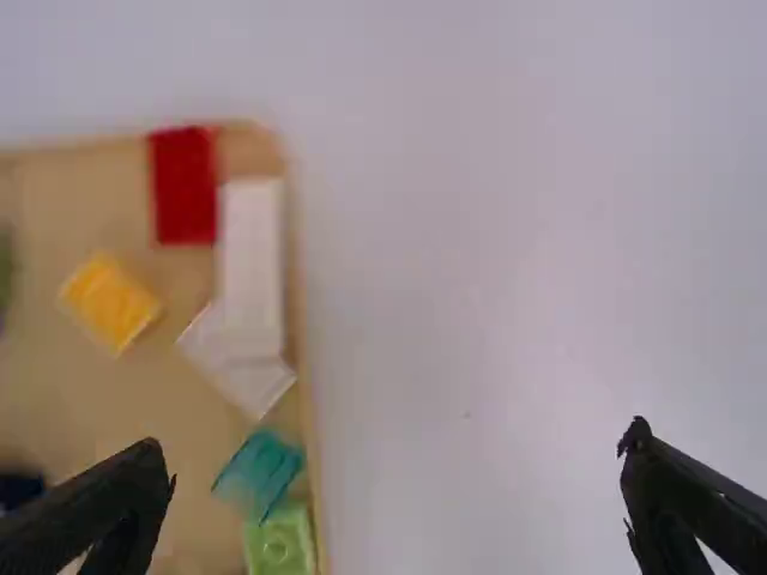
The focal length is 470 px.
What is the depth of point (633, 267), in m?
0.265
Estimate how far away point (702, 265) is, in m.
0.263
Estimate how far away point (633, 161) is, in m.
0.267
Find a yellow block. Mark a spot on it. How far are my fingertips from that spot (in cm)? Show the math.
Where the fingertips would meet: at (396, 461), depth ≈ 9.5 cm
Yellow block: at (112, 301), depth ≈ 25.3 cm
Ahead = object depth - fingertip depth = 25.3 - 9.5 = 15.8 cm
Right of the fingertips ≈ -15.4 cm
Down from the fingertips ≈ -2.9 cm
Distance = sqrt(ahead^2 + right^2 + down^2) = sqrt(15.8^2 + (-15.4)^2 + (-2.9)^2) = 22.3 cm
